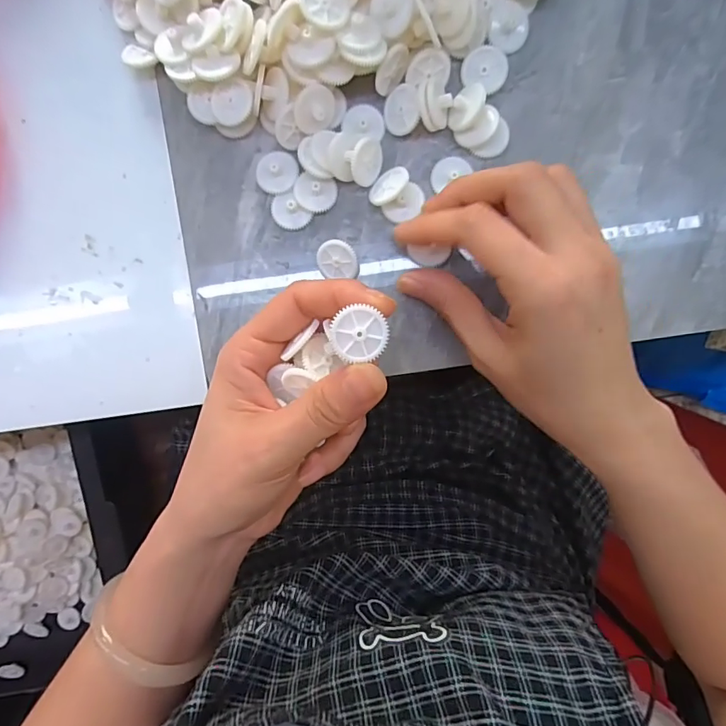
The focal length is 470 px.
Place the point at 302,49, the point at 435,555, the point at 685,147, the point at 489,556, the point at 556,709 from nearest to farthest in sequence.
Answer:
the point at 556,709, the point at 302,49, the point at 685,147, the point at 435,555, the point at 489,556

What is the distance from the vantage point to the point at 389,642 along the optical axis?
0.209m

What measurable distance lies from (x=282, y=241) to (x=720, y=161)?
0.744ft

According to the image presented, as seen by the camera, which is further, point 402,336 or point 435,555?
point 435,555

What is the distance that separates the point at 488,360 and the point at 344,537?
0.527ft

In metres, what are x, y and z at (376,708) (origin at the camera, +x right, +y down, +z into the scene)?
(0.006, 0.141, 0.192)

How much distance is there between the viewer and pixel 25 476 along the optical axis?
0.439 meters

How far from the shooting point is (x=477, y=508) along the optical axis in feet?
1.151

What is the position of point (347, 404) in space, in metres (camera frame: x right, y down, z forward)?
(-0.006, 0.016, 0.175)

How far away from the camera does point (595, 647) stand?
214mm

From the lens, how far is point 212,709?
7.27 inches

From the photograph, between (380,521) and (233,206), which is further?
(380,521)

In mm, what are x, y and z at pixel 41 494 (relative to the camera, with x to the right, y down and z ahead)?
(-300, 123, 440)

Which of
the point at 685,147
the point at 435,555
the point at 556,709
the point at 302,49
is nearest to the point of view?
the point at 556,709

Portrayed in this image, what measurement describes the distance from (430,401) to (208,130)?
0.810ft

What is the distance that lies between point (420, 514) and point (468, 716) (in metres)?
0.159

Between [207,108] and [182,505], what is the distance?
0.187 m

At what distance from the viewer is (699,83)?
0.235m

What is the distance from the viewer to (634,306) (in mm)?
244

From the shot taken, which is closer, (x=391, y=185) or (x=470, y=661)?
(x=470, y=661)

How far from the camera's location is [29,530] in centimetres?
43.0

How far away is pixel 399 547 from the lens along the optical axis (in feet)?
0.976

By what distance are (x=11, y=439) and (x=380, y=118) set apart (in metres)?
0.439
